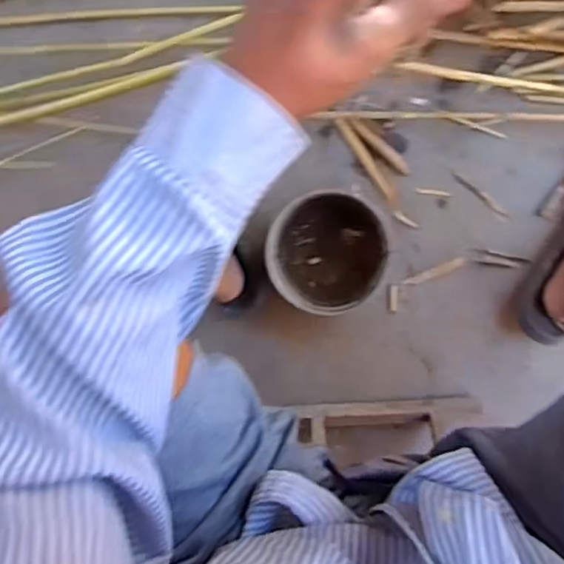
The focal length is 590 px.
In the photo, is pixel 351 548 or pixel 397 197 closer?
pixel 351 548

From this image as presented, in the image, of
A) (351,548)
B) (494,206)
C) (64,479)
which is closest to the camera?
(64,479)

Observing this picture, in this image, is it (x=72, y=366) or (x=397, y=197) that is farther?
(x=397, y=197)

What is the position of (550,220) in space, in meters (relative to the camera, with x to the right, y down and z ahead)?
(0.363, -0.084, 0.800)

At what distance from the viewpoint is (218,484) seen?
0.453 m

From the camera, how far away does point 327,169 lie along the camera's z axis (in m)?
0.828

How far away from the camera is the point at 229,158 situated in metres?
0.291

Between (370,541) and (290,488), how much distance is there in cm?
7.3

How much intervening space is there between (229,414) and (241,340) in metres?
0.355

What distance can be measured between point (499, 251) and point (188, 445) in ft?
1.816

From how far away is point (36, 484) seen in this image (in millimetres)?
280

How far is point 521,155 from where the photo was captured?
0.806 m

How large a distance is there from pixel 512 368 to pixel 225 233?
65.2 cm

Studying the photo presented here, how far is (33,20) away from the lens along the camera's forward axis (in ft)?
2.828

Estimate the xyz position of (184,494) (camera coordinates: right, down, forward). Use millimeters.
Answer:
(-73, 159, 441)

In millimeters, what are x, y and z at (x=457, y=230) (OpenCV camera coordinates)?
(244, -71, 822)

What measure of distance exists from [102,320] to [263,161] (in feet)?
0.378

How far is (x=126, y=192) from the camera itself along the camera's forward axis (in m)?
0.297

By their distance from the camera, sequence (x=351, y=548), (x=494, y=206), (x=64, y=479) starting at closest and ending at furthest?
(x=64, y=479)
(x=351, y=548)
(x=494, y=206)

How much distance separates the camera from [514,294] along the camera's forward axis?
0.824 metres

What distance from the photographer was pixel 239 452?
0.472m

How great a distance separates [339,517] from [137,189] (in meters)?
0.294

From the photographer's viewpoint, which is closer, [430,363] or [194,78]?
[194,78]
